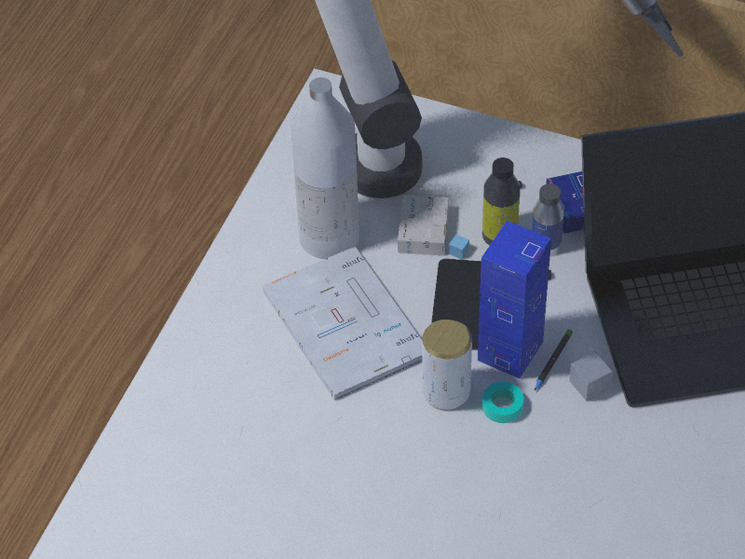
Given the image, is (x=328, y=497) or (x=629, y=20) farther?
(x=629, y=20)

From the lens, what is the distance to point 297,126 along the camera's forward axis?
2618 mm

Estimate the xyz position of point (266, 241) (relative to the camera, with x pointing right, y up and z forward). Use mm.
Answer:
(-154, 55, 2813)

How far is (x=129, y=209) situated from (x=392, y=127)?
4.778ft

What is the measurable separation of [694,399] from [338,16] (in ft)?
2.322

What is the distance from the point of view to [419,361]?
8.756 feet

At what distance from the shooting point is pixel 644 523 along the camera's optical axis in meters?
2.497

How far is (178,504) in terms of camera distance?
2530 mm

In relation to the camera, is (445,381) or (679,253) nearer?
(445,381)

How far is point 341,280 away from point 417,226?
0.141m

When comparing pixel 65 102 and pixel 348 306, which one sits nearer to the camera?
pixel 348 306

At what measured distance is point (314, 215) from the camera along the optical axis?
272.0cm

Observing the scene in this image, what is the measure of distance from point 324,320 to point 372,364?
0.103 metres

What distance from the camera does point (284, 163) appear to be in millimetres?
2911

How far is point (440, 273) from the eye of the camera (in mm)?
2758

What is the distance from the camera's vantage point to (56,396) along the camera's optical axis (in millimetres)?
3800

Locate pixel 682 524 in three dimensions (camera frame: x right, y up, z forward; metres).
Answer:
(0.401, -0.318, 2.494)
